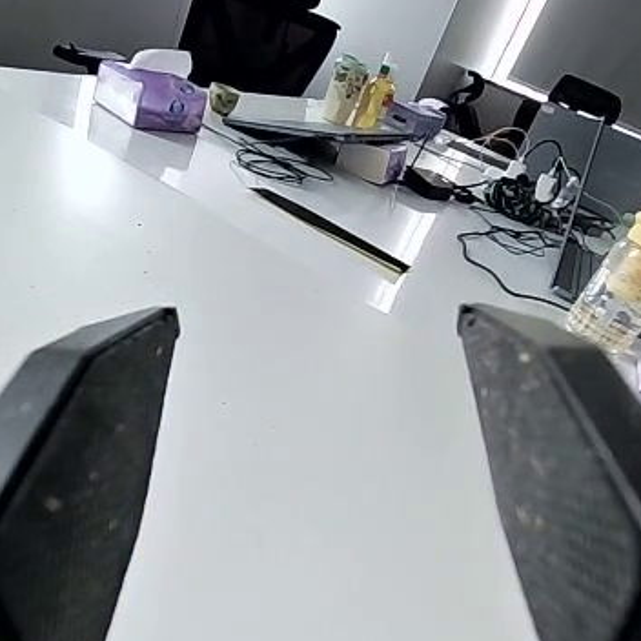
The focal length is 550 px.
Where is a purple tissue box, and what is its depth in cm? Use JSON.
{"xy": [152, 101], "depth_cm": 72.7}
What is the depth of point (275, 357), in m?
0.392
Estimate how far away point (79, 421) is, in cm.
6.9
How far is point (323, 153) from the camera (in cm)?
94.2
